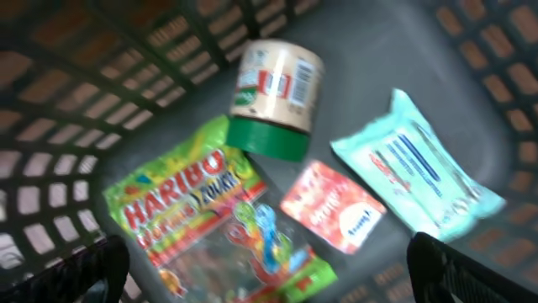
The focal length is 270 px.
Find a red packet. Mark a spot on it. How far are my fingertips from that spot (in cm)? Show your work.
Where the fingertips would meet: pixel (267, 248), depth ≈ 9.5 cm
Red packet: pixel (332, 206), depth ≈ 23.1 cm
Ahead = object depth - fingertip depth = 23.1 - 9.5 = 13.6 cm
Right of the fingertips ≈ 5.4 cm
Down from the fingertips ≈ 1.2 cm
Total distance = √(ahead² + right² + down²) = √(13.6² + 5.4² + 1.2²) = 14.7 cm
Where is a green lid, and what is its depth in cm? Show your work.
Location: (267, 140)
Edges: (228, 130), (307, 149)
Size in the image = √((307 - 228)² + (149 - 130)²) = 81 px
Actual size ≈ 6.2 cm
Distance from the camera = focal length · actual size / size in the image = 270 · 6.2 / 81 = 20.7 cm
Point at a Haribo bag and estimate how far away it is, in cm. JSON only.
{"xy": [193, 202], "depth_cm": 23.6}
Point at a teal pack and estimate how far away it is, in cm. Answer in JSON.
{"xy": [420, 168], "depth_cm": 22.2}
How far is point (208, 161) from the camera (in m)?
0.242
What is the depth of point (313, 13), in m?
0.252
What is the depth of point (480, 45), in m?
0.217
